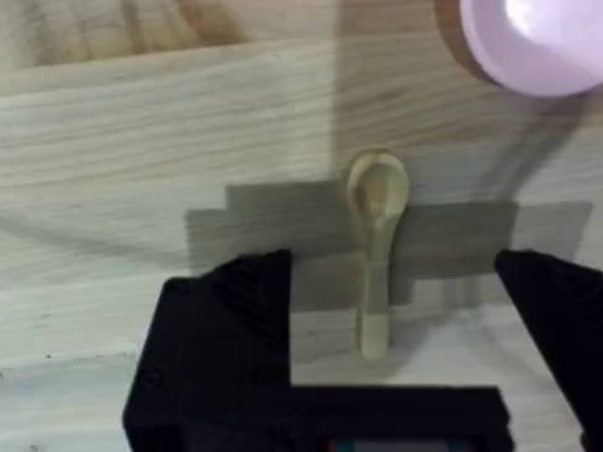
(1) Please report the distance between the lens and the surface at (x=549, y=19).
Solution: around 161 millimetres
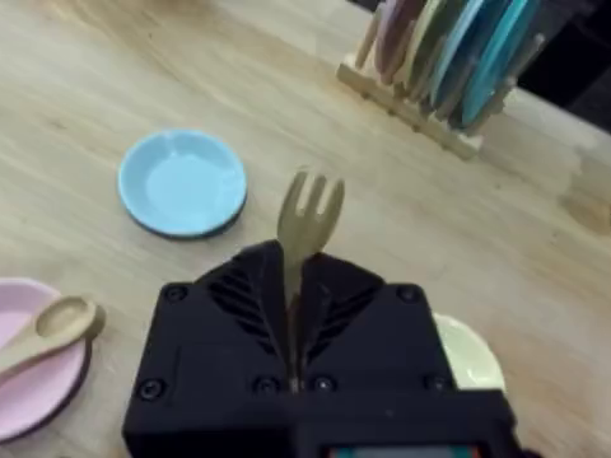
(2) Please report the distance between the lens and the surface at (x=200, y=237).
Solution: around 287 millimetres
